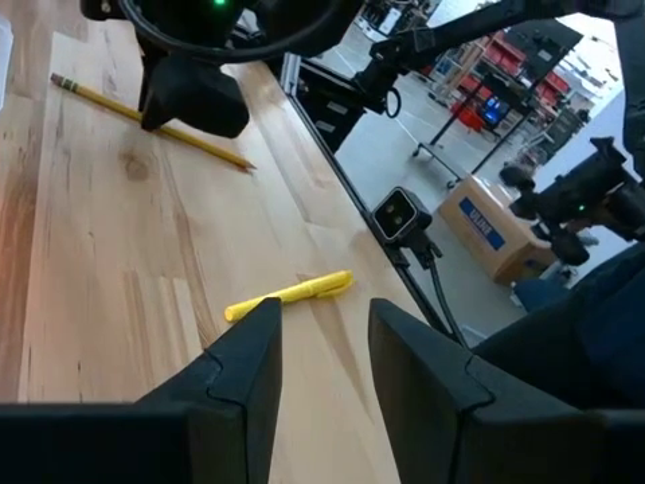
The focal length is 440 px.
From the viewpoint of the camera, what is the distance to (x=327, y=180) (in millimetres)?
523

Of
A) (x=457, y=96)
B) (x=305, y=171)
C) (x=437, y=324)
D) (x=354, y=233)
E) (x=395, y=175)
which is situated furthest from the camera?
(x=457, y=96)

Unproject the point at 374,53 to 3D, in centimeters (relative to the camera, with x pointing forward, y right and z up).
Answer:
(87.7, 10.1, 37.6)

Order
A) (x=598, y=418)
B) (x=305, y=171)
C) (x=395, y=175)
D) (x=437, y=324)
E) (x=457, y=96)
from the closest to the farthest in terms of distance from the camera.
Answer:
(x=598, y=418)
(x=437, y=324)
(x=305, y=171)
(x=395, y=175)
(x=457, y=96)

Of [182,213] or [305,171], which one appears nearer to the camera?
[182,213]

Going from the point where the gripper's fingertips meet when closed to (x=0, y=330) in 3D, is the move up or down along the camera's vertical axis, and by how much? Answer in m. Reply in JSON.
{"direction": "down", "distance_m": 0.020}

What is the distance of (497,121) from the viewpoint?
12.191 ft

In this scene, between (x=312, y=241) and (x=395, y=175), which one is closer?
(x=312, y=241)

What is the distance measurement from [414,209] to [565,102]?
362.4 cm

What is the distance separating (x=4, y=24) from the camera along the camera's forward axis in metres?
0.305

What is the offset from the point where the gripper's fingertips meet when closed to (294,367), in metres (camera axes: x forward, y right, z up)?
(0.166, -0.020, -0.060)

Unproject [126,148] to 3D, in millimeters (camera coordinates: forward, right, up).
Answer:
(346, -161, 77)

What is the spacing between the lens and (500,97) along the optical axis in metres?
3.662

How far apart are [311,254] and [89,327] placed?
20.5 centimetres

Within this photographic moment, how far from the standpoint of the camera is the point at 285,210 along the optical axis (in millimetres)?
416

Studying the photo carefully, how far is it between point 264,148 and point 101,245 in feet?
0.883

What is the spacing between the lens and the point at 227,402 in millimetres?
57

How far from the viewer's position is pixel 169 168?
360 millimetres

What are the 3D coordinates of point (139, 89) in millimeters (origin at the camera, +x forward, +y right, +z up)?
(431, -187, 156)

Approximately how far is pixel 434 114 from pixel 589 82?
120.6 cm

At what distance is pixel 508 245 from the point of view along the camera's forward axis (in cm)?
286.4

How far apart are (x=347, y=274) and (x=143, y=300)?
0.176 metres

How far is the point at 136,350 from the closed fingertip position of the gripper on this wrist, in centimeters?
15.4

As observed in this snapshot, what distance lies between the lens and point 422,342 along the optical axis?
81 millimetres

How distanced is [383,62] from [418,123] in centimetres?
336.4

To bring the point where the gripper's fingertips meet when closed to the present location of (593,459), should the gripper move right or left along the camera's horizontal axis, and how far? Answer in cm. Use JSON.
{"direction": "right", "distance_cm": 2.1}

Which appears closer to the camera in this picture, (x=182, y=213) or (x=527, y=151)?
(x=182, y=213)
